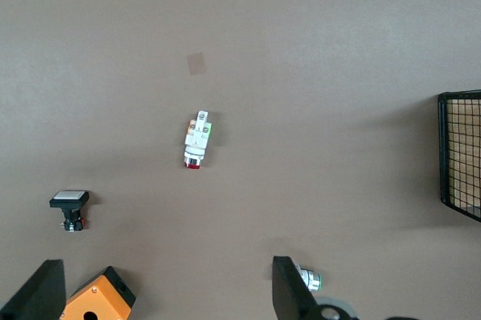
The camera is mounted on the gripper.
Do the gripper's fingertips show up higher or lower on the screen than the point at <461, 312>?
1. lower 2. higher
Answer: 2
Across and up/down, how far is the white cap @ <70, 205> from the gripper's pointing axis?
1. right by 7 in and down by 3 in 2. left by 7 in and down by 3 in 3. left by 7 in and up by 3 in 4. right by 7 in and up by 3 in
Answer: 2
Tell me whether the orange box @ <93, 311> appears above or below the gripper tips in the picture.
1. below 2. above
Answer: 1
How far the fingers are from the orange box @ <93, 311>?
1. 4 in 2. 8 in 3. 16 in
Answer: 3
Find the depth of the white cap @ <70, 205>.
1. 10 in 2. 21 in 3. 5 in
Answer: 2
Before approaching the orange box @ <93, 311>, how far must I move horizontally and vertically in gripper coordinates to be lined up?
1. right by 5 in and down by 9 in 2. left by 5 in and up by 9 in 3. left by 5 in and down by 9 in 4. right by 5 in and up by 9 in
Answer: 3
